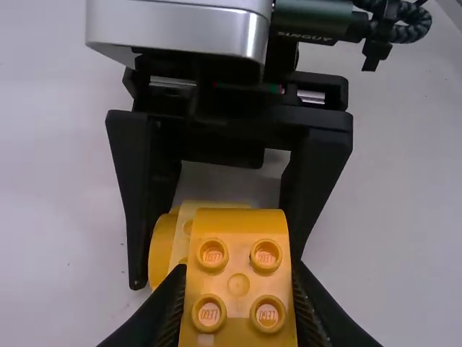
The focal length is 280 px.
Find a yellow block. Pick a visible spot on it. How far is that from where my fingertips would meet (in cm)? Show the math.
Where the fingertips would meet: at (238, 278), depth ≈ 9.5 cm
Yellow block: at (238, 296), depth ≈ 7.9 cm
Ahead = object depth − fingertip depth = 7.9 − 9.5 = -1.6 cm
Right of the fingertips ≈ 0.0 cm
Down from the fingertips ≈ -0.1 cm
Distance = √(ahead² + right² + down²) = √((-1.6)² + 0.0² + (-0.1)²) = 1.6 cm
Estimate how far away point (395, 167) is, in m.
0.197
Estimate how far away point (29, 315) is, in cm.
13.1
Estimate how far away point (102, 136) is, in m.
0.200
